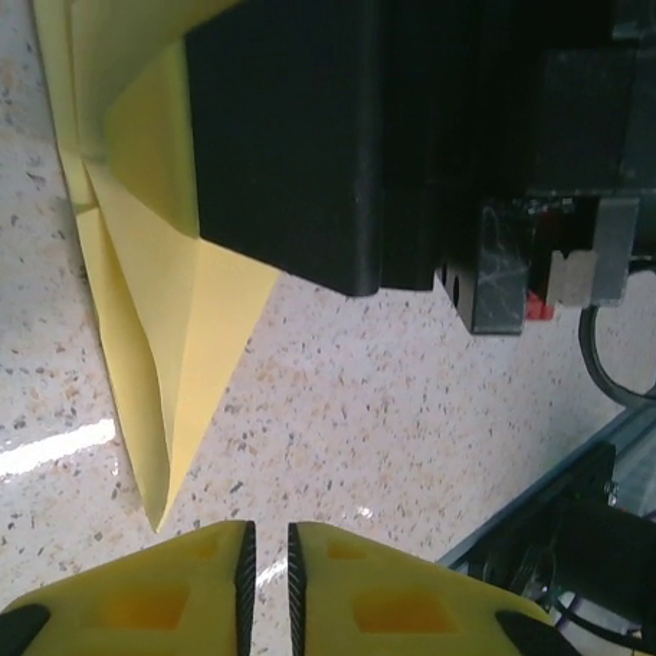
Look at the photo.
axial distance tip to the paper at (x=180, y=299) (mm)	80
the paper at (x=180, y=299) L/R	left
